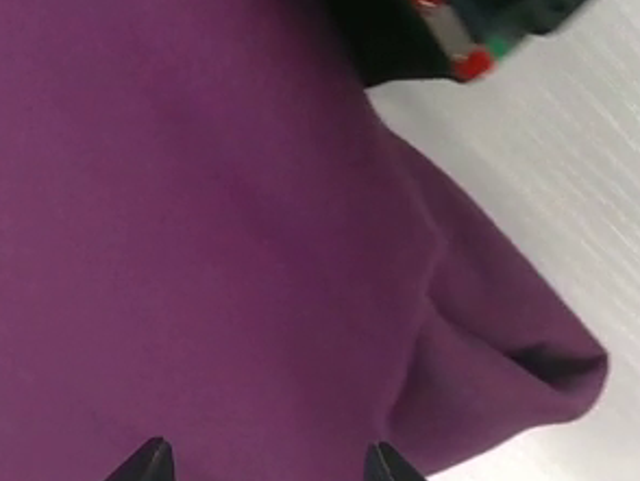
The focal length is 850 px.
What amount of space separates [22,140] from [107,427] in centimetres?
9.2

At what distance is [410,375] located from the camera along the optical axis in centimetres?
23.0

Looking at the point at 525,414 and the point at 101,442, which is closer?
the point at 525,414

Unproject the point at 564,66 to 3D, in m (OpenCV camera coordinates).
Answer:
(0.062, -0.043, 0.224)

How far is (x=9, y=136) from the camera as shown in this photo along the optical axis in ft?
0.800

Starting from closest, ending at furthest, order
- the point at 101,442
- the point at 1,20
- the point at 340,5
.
the point at 340,5
the point at 1,20
the point at 101,442

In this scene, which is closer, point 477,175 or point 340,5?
point 340,5

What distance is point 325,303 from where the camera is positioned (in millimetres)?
230

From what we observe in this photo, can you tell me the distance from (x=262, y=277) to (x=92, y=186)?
5.6 cm

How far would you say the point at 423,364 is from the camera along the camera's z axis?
22.8 cm

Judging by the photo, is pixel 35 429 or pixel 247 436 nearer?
pixel 247 436

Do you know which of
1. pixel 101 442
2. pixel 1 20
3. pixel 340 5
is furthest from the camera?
pixel 101 442

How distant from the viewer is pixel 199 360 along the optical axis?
24.5 cm

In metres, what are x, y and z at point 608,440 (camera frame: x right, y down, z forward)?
(0.081, 0.057, 0.239)

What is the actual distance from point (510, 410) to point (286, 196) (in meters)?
0.082

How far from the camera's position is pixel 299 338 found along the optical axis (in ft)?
0.770

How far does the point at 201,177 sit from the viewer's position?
0.230 meters

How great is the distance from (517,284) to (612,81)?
55 millimetres

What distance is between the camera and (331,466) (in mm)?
242

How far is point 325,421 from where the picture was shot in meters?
0.238

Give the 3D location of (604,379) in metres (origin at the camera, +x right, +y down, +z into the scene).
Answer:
(0.076, 0.038, 0.229)

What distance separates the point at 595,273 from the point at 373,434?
0.243 ft

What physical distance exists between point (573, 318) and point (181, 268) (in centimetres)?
10.8
